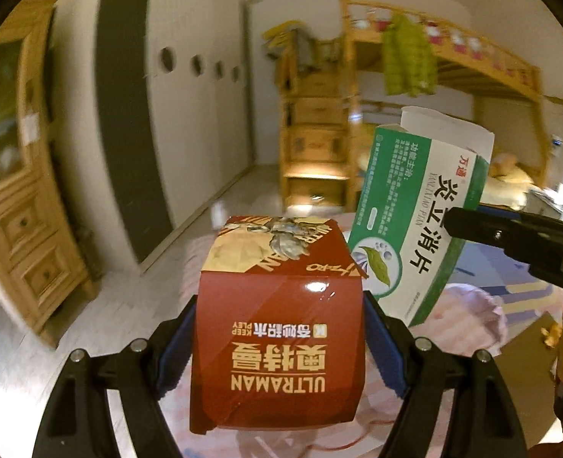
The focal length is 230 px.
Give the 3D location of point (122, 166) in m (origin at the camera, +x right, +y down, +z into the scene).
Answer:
(-0.738, -0.298, 0.888)

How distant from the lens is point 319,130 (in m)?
1.64

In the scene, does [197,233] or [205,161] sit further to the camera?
[205,161]

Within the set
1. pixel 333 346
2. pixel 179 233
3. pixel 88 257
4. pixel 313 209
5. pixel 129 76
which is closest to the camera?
pixel 333 346

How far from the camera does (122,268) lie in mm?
1091

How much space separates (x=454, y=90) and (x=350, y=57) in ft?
6.60

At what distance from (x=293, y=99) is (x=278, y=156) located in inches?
45.33

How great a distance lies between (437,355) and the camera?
0.193 feet

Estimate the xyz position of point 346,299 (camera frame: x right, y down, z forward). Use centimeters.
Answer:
(3.0, 3.2, 10.1)

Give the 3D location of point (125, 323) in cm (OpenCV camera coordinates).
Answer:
(-67.4, 40.0, 79.0)

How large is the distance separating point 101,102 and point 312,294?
1.12 metres

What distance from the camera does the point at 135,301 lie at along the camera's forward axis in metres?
0.91

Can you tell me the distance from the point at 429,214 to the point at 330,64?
8.531 feet

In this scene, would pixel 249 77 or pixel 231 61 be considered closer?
pixel 231 61

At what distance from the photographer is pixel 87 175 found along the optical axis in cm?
81.8

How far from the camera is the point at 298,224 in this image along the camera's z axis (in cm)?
15.1

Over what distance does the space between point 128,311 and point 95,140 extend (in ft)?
2.56

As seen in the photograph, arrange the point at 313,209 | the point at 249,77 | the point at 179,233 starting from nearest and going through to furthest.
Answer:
the point at 179,233, the point at 313,209, the point at 249,77

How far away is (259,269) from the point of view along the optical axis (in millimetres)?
108

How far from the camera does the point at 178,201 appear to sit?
1387 millimetres

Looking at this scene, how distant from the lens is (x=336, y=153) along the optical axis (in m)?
1.70

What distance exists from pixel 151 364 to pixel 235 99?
243.6 centimetres

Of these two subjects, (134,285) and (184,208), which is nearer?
(134,285)
